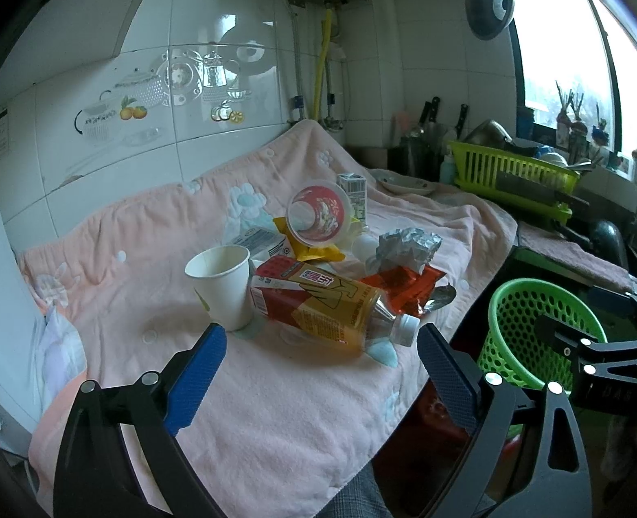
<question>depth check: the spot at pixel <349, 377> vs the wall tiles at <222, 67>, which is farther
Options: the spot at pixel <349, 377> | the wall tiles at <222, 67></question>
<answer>the wall tiles at <222, 67></answer>
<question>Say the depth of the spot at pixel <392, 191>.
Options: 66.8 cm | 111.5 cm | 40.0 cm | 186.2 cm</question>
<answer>66.8 cm</answer>
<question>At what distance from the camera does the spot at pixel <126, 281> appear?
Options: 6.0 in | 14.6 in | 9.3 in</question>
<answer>14.6 in</answer>
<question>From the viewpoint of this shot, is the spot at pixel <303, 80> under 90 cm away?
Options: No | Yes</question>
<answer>Yes</answer>
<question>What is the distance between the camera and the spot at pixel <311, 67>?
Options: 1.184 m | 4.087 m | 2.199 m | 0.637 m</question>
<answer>0.637 m</answer>
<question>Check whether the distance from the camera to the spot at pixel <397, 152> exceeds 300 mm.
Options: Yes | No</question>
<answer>Yes</answer>
